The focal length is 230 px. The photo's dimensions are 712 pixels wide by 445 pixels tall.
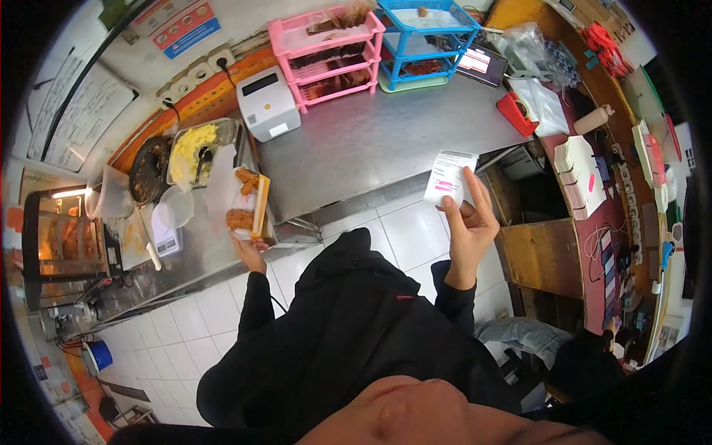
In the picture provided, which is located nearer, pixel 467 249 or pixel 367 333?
pixel 367 333

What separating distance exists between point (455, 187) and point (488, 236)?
3.16 inches

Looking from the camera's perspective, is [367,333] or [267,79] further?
[267,79]

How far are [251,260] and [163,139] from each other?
2.260ft

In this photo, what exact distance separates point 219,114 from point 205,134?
0.202 meters

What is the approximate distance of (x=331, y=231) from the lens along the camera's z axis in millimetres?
1516

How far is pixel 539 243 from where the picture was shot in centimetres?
95.7

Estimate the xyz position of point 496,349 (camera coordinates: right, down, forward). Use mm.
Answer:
(1260, 1066, 1505)

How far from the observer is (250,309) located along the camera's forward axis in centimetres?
47.5

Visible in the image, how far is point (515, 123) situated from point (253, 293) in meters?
1.152

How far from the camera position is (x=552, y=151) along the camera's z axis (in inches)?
28.07

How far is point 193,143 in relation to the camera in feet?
2.143

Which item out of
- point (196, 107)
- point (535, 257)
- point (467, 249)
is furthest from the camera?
point (535, 257)

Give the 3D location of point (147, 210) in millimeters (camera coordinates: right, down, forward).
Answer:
(-865, -75, 660)

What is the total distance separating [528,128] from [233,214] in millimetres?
1177

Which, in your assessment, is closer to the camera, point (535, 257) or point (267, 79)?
point (267, 79)

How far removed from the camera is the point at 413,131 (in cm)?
76.8

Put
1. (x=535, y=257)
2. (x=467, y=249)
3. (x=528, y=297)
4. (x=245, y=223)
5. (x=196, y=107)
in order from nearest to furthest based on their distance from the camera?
(x=467, y=249) < (x=245, y=223) < (x=196, y=107) < (x=535, y=257) < (x=528, y=297)

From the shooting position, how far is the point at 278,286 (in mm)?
1489

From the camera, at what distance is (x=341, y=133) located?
2.580 feet

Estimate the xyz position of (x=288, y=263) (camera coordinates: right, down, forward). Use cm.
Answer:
(-42.5, 23.4, 144.9)

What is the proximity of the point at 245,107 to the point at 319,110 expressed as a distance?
29.7cm

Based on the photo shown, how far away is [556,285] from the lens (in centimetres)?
85.4
